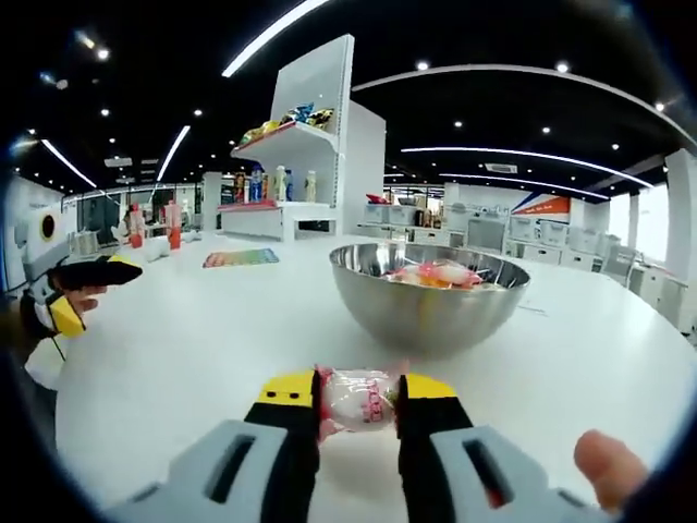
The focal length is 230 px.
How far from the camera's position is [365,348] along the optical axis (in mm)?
223

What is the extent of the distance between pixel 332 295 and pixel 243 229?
98.8cm

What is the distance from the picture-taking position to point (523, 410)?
11.6 cm

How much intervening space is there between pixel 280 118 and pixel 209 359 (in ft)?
5.425

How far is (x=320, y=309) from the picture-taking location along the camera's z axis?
1.012 feet

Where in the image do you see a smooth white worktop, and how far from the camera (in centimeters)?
(196,327), 22.3 centimeters

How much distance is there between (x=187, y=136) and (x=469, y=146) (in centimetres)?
638.6

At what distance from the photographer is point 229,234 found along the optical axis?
1164 mm

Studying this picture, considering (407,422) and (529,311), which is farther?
(529,311)

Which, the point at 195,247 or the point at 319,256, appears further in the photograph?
the point at 195,247

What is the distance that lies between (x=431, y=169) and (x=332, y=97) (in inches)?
215.29

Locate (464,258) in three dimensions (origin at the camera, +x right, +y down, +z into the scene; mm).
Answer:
(135, -5, 270)

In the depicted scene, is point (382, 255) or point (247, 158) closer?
point (382, 255)

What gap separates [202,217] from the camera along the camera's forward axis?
6.474m

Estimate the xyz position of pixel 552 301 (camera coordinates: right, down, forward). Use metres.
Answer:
(0.386, 0.077, 0.330)

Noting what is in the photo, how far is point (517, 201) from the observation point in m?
6.030

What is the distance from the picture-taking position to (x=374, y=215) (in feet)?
9.382

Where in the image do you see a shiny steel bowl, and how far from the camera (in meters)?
(429, 307), 0.137 meters

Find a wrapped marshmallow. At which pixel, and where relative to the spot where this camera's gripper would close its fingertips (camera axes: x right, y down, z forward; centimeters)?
[357,399], offset (-1.2, 0.2, -4.3)

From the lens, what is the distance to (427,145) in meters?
4.825
